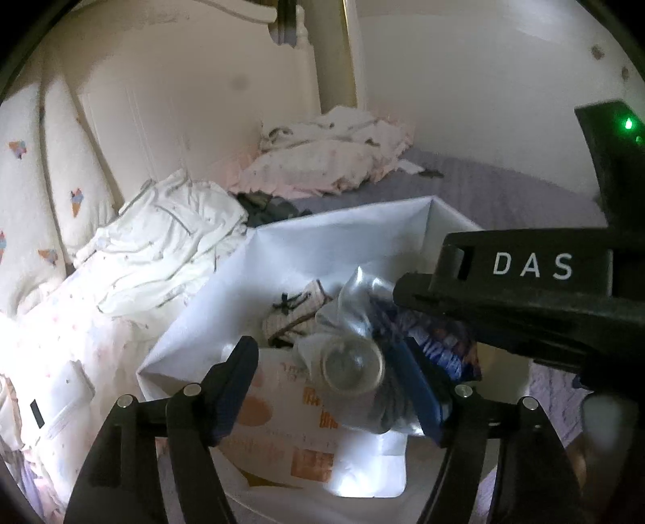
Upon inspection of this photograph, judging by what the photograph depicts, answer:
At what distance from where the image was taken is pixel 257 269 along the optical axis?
0.750 feet

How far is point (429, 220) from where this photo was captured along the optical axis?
0.732 ft

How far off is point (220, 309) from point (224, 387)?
0.124m

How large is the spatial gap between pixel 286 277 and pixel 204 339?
115 mm

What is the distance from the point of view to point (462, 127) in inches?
29.34

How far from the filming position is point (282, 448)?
0.463 feet

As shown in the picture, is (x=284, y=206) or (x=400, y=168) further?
(x=400, y=168)

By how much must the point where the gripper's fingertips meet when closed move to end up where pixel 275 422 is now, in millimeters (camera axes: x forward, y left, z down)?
(25, 37, 71)

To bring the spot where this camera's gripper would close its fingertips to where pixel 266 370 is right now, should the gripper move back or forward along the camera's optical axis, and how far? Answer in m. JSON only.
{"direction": "forward", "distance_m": 0.053}

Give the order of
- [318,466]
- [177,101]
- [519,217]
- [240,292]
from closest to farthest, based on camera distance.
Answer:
1. [318,466]
2. [240,292]
3. [177,101]
4. [519,217]

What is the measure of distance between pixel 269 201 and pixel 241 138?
295 mm

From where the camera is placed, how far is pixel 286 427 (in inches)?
5.97

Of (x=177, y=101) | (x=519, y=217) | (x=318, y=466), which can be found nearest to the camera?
(x=318, y=466)

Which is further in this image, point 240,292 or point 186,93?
point 186,93

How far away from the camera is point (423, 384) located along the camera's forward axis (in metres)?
0.077

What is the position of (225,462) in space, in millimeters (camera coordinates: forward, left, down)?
(134, 74, 137)

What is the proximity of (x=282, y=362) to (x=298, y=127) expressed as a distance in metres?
0.681

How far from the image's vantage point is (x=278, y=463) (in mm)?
134

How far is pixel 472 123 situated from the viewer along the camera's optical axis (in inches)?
27.98

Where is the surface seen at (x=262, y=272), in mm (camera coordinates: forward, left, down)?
(236, 62, -3)

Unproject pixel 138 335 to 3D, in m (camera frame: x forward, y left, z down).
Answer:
(0.250, 0.245, 0.077)

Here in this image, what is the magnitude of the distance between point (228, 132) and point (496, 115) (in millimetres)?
938

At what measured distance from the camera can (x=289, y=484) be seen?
0.124 metres

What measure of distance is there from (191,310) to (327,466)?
14.4 cm

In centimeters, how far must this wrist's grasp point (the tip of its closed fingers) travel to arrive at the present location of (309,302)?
11.4

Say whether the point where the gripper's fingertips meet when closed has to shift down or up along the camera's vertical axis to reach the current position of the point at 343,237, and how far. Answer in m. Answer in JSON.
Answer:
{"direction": "up", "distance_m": 0.072}
